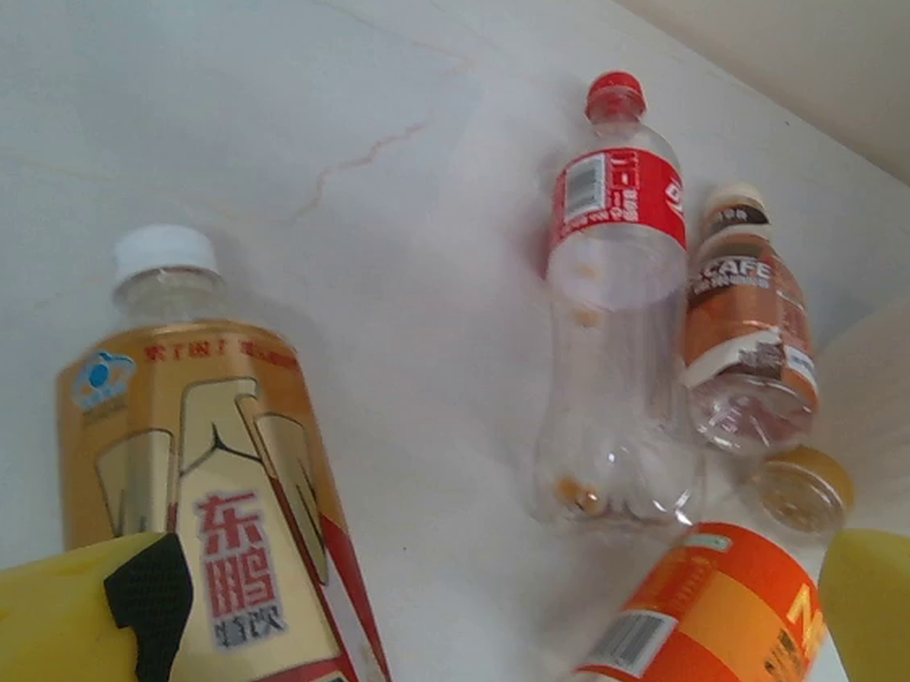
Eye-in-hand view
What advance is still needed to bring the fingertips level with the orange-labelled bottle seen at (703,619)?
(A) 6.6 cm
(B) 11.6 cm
(A)
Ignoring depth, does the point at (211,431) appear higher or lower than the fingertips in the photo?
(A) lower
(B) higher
(B)
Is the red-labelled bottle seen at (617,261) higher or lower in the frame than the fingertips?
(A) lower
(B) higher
(B)
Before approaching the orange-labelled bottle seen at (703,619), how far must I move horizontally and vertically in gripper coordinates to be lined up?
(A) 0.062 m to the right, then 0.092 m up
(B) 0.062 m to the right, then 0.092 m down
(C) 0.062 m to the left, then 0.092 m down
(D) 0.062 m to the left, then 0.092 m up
(B)
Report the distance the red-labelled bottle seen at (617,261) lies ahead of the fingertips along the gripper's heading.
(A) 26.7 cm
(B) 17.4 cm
(B)
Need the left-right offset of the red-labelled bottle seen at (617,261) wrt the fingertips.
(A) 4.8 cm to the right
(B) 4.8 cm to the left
(A)
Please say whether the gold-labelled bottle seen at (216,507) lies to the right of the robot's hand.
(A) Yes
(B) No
(B)
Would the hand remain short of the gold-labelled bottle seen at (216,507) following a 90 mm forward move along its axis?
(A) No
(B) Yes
(A)
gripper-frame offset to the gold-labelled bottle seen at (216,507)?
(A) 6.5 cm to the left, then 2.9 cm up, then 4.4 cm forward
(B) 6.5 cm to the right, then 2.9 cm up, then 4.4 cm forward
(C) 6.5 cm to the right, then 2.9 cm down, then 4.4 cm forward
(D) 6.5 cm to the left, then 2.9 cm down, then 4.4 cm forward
(D)
